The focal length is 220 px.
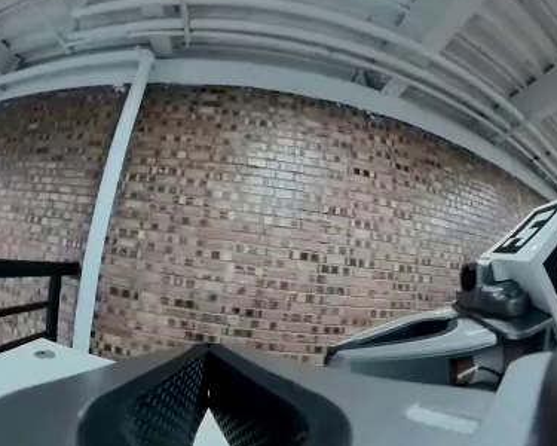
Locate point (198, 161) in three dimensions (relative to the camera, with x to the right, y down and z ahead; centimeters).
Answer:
(-48.7, -39.8, 132.9)

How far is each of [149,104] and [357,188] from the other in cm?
156.2

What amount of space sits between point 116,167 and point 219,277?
883mm

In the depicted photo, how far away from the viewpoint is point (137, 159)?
1230 mm

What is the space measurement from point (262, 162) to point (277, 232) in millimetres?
456

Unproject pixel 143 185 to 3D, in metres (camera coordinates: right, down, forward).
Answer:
(-0.818, -0.251, 1.209)

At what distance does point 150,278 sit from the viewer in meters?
1.12

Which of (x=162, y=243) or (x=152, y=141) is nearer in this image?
(x=162, y=243)

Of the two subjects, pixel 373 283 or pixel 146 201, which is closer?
pixel 146 201

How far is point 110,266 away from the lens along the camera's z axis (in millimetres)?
1062

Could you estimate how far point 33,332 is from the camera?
0.82 metres

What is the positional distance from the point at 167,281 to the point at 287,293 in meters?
0.71

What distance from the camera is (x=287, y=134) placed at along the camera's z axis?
1523mm

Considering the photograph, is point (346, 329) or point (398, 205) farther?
point (398, 205)

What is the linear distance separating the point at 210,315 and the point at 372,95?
2.09m

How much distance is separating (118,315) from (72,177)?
100.3cm

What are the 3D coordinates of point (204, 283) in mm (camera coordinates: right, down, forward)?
(-410, 345, 1196)

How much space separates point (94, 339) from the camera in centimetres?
94.4

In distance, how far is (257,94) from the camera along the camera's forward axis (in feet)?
5.06

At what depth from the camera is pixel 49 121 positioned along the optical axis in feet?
3.60

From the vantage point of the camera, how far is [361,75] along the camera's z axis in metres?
2.00
